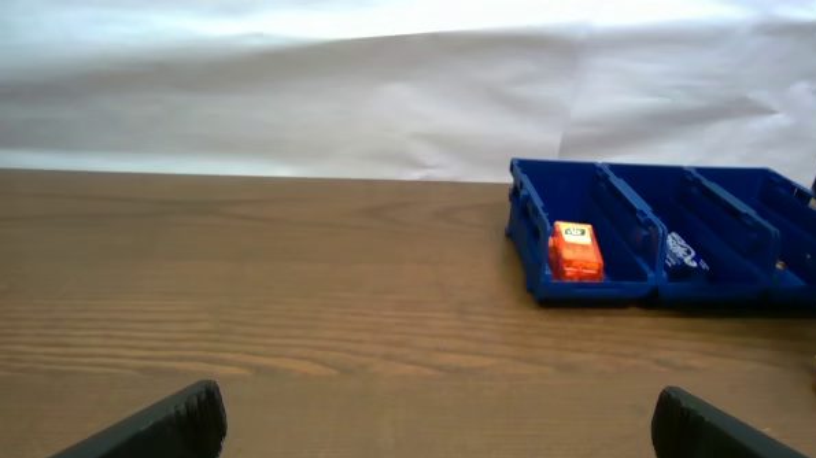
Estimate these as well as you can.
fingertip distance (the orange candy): 0.325 metres
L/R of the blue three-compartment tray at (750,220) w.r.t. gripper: right
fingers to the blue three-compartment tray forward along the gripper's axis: 0.305 metres
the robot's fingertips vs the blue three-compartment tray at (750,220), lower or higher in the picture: lower
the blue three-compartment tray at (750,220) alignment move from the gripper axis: right: 0.264 metres and down: 0.077 metres
